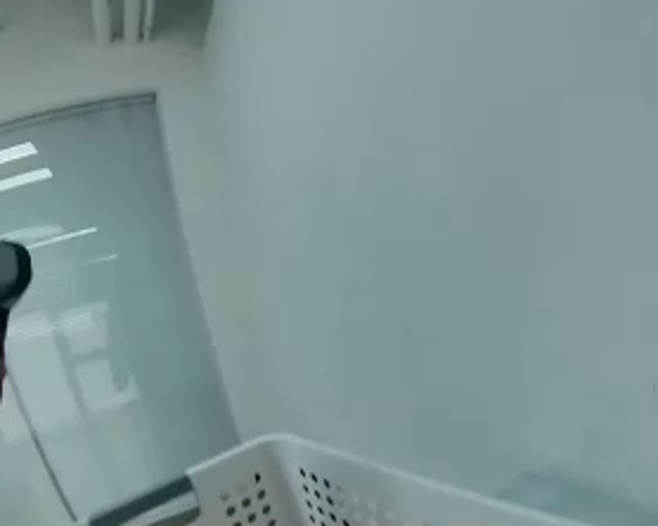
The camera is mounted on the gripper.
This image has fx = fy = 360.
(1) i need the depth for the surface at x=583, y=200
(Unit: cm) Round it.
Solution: Depth: 40 centimetres.
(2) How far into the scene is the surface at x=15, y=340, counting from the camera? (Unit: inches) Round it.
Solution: Maybe 58 inches.
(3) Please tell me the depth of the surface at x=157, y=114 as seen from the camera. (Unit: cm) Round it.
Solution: I'd estimate 189 centimetres.
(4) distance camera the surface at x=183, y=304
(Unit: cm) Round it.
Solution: Its depth is about 185 centimetres.
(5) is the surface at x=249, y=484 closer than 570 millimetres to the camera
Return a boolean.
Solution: True
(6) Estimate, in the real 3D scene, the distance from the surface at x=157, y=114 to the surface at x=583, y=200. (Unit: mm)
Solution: ~2053 millimetres
